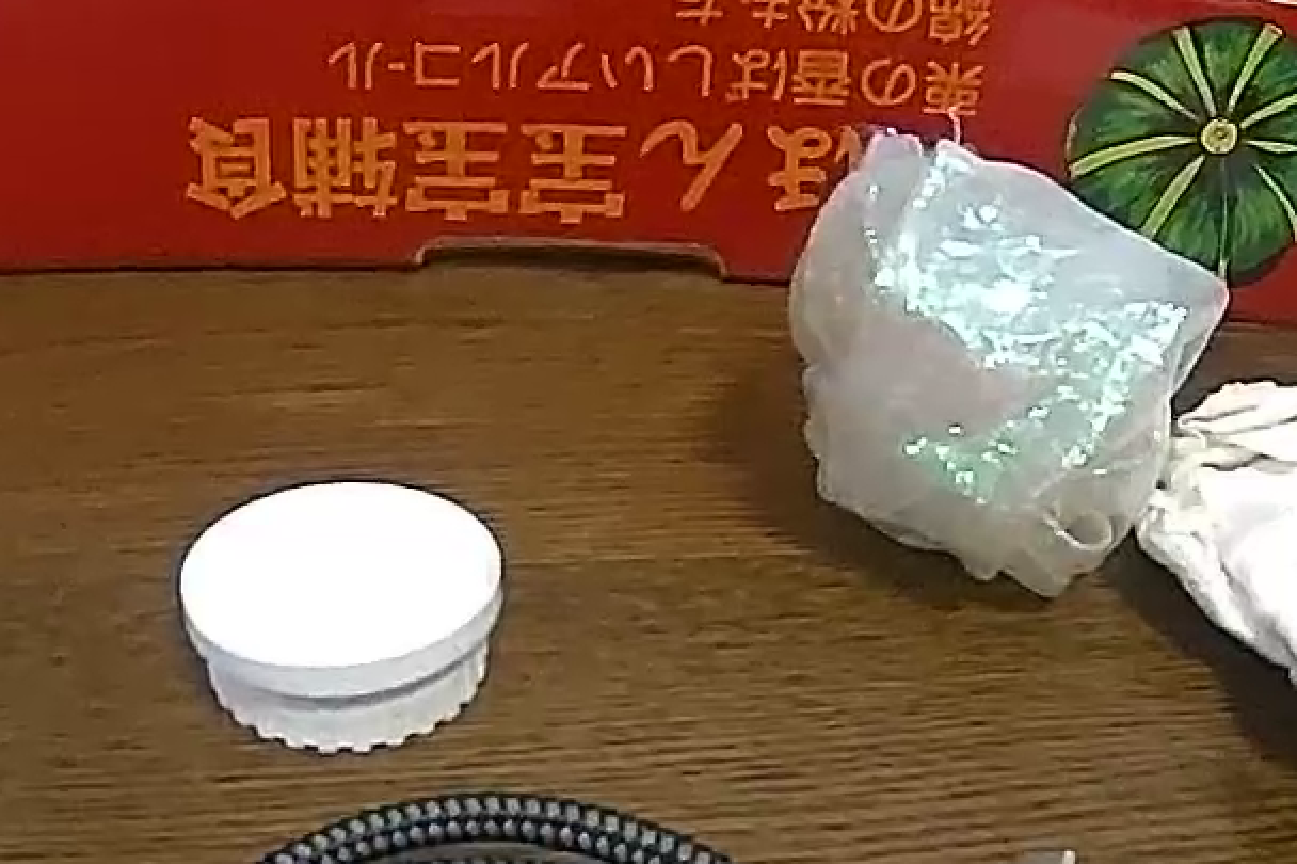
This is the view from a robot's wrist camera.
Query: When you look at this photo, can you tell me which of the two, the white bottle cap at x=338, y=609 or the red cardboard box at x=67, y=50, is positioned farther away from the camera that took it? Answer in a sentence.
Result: It's the red cardboard box.
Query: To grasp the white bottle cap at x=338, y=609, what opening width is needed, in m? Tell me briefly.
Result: Best guess: 0.038 m.
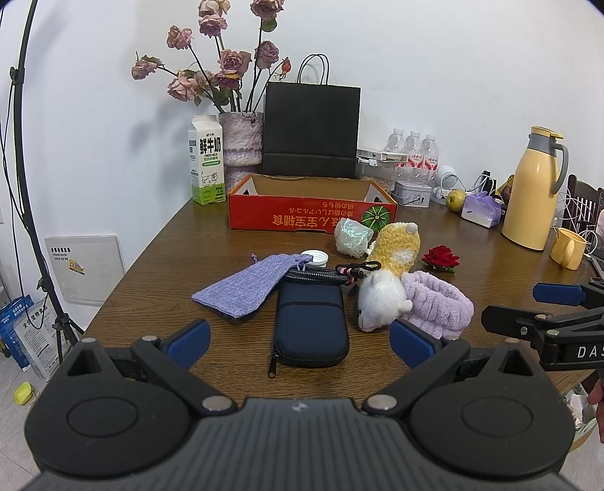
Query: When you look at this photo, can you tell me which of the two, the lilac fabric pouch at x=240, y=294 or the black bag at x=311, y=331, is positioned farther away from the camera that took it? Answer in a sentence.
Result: It's the lilac fabric pouch.
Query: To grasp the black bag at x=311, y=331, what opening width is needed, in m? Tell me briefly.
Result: Best guess: 0.070 m.
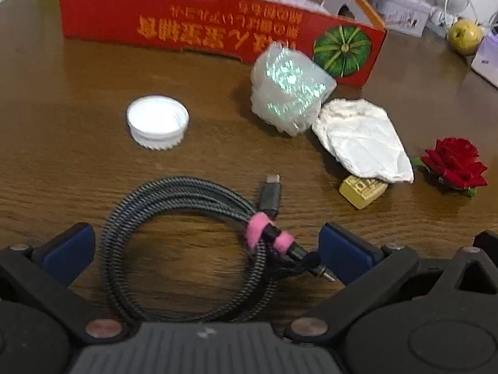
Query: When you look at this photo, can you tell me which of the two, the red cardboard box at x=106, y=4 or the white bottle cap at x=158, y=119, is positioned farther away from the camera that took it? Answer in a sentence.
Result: It's the red cardboard box.
